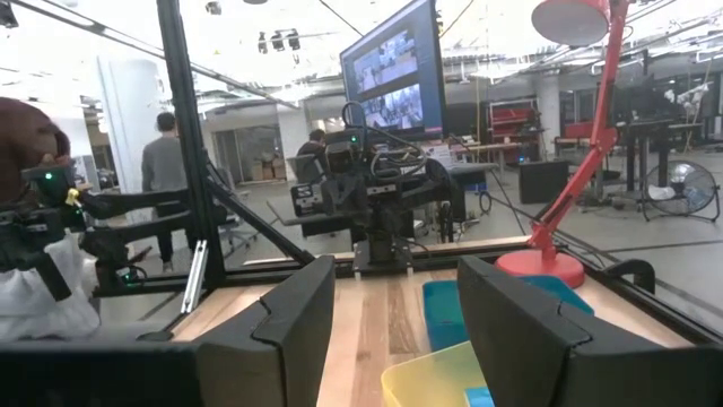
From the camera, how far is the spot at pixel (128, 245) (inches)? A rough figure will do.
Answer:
I'd say 34 inches.
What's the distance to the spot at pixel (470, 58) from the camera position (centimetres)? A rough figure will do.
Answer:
Somewhere near 438 centimetres.
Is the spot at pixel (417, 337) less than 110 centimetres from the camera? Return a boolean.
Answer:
true
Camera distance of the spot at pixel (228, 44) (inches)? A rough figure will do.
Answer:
About 172 inches.
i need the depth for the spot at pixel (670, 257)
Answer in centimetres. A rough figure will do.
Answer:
Depth: 277 centimetres.
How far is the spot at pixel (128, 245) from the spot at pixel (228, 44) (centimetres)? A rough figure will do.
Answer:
My estimate is 419 centimetres.
